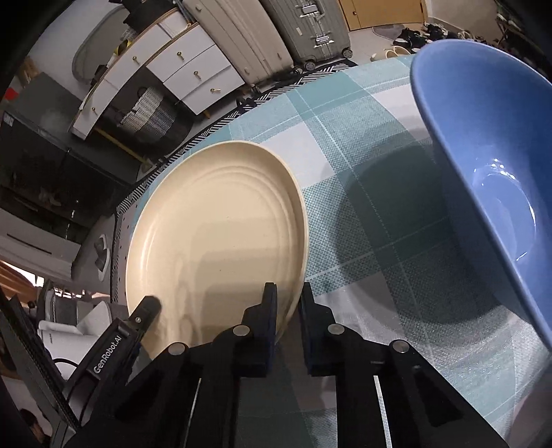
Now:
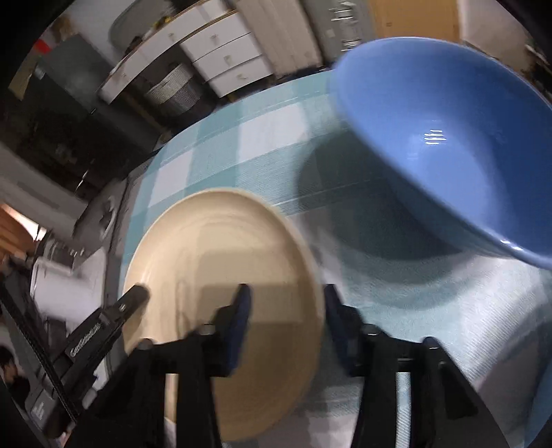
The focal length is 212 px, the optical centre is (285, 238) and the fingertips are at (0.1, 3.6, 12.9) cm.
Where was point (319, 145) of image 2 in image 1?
[352, 182]
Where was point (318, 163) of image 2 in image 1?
[356, 210]
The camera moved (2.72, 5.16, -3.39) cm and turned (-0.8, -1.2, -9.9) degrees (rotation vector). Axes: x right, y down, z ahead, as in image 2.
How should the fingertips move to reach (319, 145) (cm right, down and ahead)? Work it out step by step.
Same point in image 1: (352, 182)
Lens distortion: small
Corrected for the turn = (352, 182) rotated by (0.8, 1.2, 9.9) degrees = (366, 191)
Parallax in x = 366 - 319 = 47 px
Pixels from centre = 366 - 285 = 81 px
Depth = (focal length · move right - pixels from centre · move ahead) / parallax = (212 · 2.72 - 81 · (-3.39)) / 47 = (576.64 - (-274.59)) / 47 = 851.23 / 47 = 18.1 cm
Right of the camera ≈ 3.1 cm
Down from the camera ≈ -8.6 cm
Offset = (right, down, depth) - fingertips = (3.1, -8.6, 18.1) - (0.1, 3.6, 12.9) = (3.0, -12.2, 5.2) cm
Between the fingers? no
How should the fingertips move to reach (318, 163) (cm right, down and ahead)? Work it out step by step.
Same point in image 1: (356, 210)
Lens distortion: small
Corrected for the turn = (356, 210) rotated by (0.8, 1.2, 9.9) degrees = (365, 220)
Parallax in y = 220 - 163 = 57 px
Pixels from centre = 220 - 238 = -18 px
Depth = (focal length · move down - pixels from centre · move ahead) / parallax = (212 · 5.16 - (-18) · (-3.39)) / 57 = (1093.92 - 61.02) / 57 = 1032.9 / 57 = 18.1 cm
Right of the camera ≈ 2.9 cm
Down from the camera ≈ -6.7 cm
Offset = (right, down, depth) - fingertips = (2.9, -6.7, 18.1) - (0.1, 3.6, 12.9) = (2.8, -10.3, 5.2) cm
Between the fingers? no
